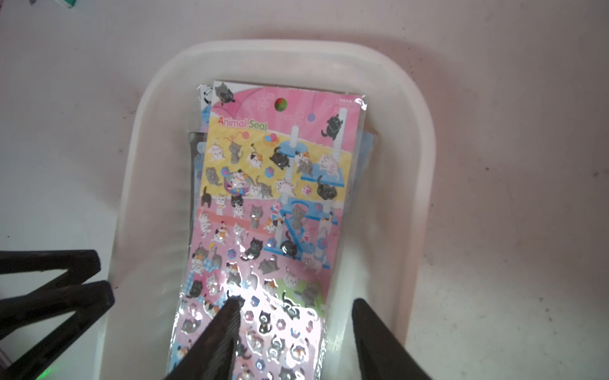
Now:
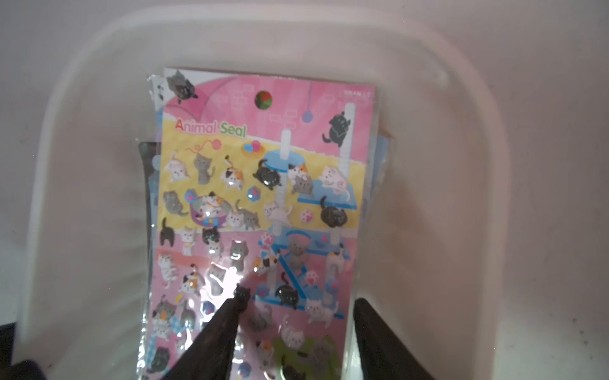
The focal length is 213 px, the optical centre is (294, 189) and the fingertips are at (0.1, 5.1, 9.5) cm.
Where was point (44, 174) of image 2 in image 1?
[135, 152]
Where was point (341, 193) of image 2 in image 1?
[333, 174]
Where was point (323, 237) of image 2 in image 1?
[318, 206]
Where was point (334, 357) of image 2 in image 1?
[321, 296]
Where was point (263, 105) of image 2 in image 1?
[280, 108]
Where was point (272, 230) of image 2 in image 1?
[281, 199]
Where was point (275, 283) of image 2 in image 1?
[281, 238]
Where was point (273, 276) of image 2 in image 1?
[280, 233]
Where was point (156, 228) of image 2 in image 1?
[199, 194]
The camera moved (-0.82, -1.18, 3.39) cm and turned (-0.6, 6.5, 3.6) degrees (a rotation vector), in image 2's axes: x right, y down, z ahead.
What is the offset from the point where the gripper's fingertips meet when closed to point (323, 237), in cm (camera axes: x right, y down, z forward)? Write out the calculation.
Match in image 1: (318, 206)
Lens distortion: small
With the camera's turn undone = (318, 206) rotated by (0.6, -6.5, -3.6) degrees = (295, 203)
Parallax in y = 203 - 237 = -34 px
Pixels from centre = 203 - 189 = 14 px
Depth = (focal length * move down - pixels from centre * move ahead) / parallax = (213 * (-1.18) - 14 * 3.39) / (-34) = (-251.34 - 47.46) / (-34) = -298.8 / (-34) = 8.8 cm
Right of the camera ~ 1.2 cm
Down from the camera ~ 1.8 cm
Offset = (right, down, depth) - fingertips = (1.2, 1.8, 8.8) - (0.1, 5.1, 9.5) = (1.1, -3.3, -0.7) cm
Would closing now pinch that exact spot? no
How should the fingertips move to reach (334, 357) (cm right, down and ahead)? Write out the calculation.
Match in image 1: (321, 296)
Lens distortion: small
With the camera's turn undone = (321, 296) rotated by (0.6, -6.5, -3.6) degrees = (303, 291)
Parallax in y = 291 - 357 = -66 px
Pixels from centre = 291 - 189 = 102 px
Depth = (focal length * move down - pixels from centre * move ahead) / parallax = (213 * (-1.18) - 102 * 3.39) / (-66) = (-251.34 - 345.78) / (-66) = -597.12 / (-66) = 9.0 cm
Right of the camera ~ 1.7 cm
Down from the camera ~ 6.6 cm
Offset = (right, down, depth) - fingertips = (1.7, 6.6, 9.0) - (0.1, 5.1, 9.5) = (1.6, 1.5, -0.5) cm
Would closing now pinch that exact spot? maybe
